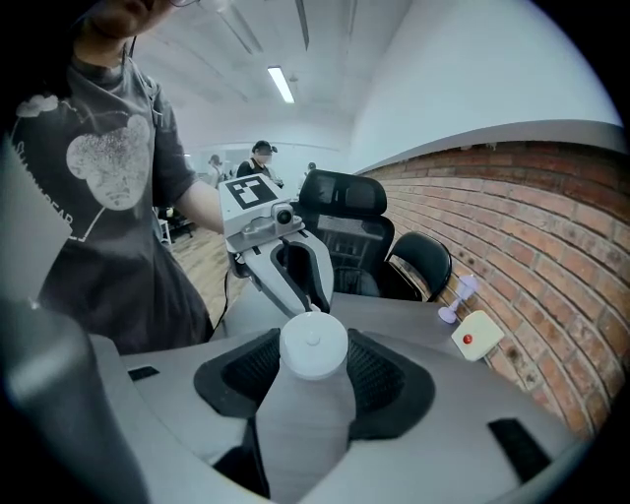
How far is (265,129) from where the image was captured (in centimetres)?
293.0

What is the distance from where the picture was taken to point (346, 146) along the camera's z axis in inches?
122.09

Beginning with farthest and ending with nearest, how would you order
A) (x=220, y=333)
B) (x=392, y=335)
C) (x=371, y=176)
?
(x=371, y=176)
(x=392, y=335)
(x=220, y=333)

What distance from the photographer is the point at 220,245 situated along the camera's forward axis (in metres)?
2.292

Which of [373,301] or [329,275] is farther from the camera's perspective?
[373,301]

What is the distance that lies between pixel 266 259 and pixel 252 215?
5.5 centimetres

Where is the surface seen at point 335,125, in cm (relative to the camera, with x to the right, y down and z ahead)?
(47.4, -306.2, 288.3)

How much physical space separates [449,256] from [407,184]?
703 millimetres

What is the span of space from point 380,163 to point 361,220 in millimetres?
1128

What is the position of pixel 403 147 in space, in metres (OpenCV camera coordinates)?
(0.588, -0.715, 0.784)

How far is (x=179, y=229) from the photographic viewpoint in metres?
2.458

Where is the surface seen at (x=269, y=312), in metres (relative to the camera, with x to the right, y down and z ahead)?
(-0.131, 0.168, 0.399)

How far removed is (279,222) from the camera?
6.99 inches

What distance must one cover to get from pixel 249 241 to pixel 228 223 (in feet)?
0.103

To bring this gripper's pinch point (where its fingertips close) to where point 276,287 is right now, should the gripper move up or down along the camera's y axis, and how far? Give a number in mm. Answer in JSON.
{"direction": "up", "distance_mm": 20}

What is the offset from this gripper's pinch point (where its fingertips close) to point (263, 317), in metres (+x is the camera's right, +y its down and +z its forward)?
(-0.136, 0.122, 0.272)

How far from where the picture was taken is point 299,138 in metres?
3.051

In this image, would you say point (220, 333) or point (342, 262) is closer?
point (220, 333)

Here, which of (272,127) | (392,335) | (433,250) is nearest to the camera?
(392,335)

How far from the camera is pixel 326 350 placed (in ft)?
0.290

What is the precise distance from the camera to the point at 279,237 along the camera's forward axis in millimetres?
185

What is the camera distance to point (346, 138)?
3.019 metres

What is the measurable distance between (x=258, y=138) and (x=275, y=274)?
431.2 centimetres

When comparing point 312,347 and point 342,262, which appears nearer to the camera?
point 312,347

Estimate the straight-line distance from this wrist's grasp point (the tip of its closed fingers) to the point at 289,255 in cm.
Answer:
9.8

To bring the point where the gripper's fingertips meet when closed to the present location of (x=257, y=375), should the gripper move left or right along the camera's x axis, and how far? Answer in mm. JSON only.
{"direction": "left", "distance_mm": 28}
